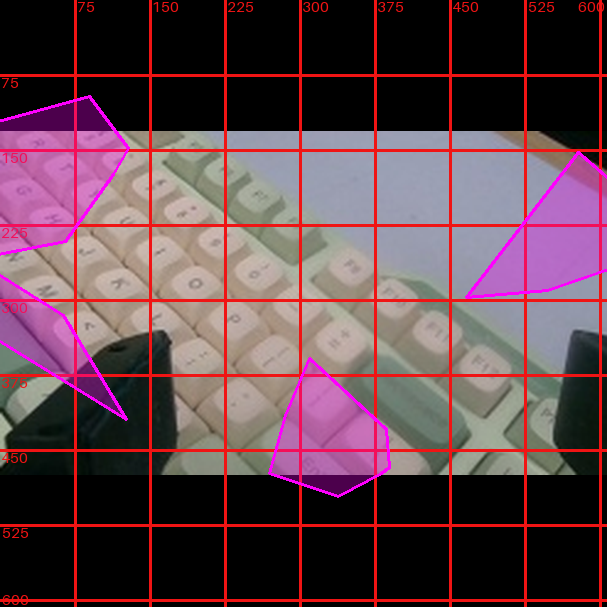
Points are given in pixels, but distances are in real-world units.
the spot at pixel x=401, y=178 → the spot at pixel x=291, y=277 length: 156 mm
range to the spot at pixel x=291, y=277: 191 mm
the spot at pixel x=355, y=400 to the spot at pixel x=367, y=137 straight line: 232 mm
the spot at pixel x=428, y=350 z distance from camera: 170 mm
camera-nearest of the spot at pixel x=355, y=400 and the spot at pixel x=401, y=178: the spot at pixel x=355, y=400
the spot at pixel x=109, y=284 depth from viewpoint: 171 mm
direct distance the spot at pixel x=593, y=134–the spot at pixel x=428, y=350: 1612 mm
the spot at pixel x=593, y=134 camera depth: 1500 mm
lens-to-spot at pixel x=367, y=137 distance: 347 mm
